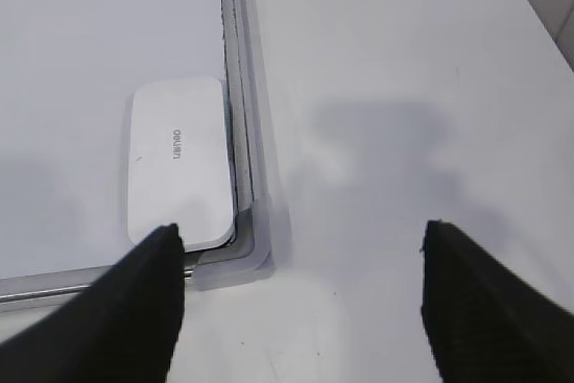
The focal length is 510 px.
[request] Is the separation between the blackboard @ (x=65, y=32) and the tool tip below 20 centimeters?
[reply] no
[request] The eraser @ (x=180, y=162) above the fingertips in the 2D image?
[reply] yes
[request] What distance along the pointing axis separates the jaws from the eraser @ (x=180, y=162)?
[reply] roughly 18.8 centimeters
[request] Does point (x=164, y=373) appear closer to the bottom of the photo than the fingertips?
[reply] yes
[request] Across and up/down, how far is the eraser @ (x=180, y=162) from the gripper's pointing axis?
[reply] left by 7.2 centimeters and down by 6.6 centimeters
